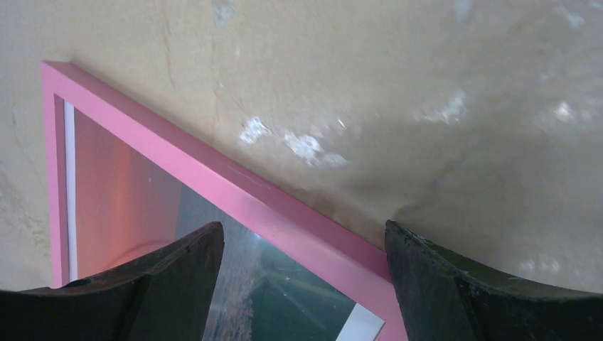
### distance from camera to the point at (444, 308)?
0.084m.

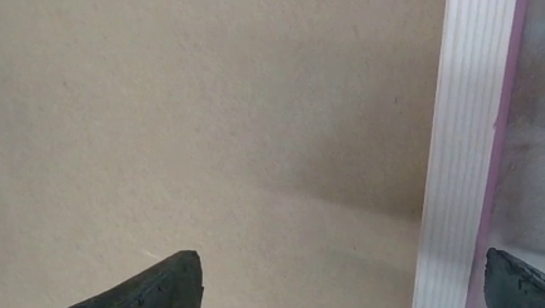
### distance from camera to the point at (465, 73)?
0.131m.

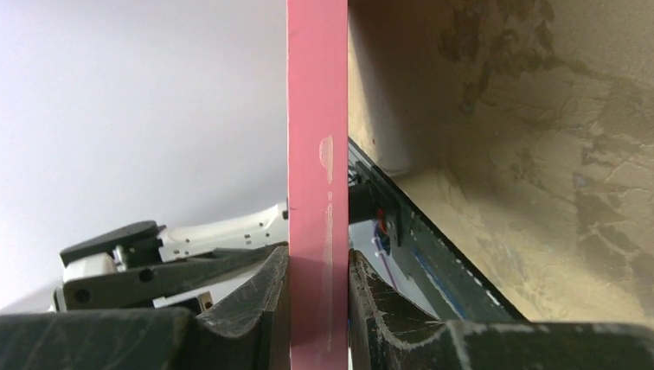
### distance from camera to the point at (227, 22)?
0.727m.

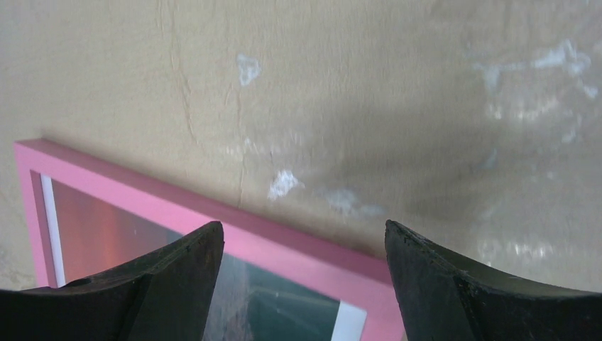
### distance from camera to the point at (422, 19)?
0.136m.

